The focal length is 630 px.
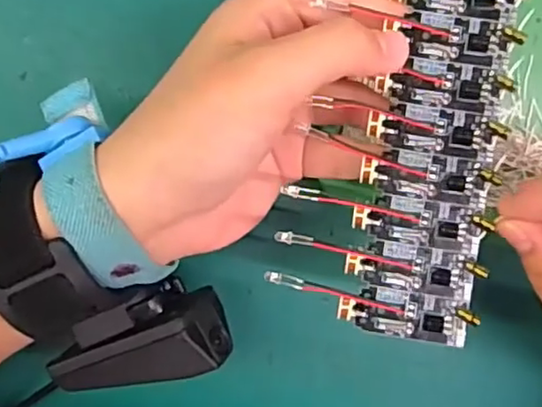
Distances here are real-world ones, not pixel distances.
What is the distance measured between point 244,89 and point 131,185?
4.6 centimetres

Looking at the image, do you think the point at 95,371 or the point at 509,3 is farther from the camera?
the point at 95,371

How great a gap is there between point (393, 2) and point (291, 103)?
0.189 ft

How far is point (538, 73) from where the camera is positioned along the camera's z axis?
271 mm

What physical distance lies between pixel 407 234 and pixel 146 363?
4.35 inches

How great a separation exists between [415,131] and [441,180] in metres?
0.019

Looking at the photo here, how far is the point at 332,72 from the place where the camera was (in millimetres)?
191

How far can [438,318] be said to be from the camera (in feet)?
0.679

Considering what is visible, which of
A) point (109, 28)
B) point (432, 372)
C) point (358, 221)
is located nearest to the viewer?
point (358, 221)

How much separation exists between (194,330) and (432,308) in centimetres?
8.7

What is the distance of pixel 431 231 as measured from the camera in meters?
0.210

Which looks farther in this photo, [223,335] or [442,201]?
[223,335]

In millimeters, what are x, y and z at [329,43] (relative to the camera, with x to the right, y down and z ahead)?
(18, -47, 188)

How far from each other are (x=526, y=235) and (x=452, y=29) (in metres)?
0.073

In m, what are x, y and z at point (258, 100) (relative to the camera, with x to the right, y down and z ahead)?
(-0.003, -0.030, 0.187)

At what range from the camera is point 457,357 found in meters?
0.306

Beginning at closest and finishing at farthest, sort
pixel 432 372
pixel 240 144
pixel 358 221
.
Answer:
pixel 240 144, pixel 358 221, pixel 432 372

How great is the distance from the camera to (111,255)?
20.9 centimetres

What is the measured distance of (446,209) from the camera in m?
0.209

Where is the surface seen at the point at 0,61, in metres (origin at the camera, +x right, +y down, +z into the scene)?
(-0.112, -0.059, 0.273)

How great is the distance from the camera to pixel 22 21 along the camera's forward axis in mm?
271

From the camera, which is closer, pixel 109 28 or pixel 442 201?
pixel 442 201

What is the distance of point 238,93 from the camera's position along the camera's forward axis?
0.606ft
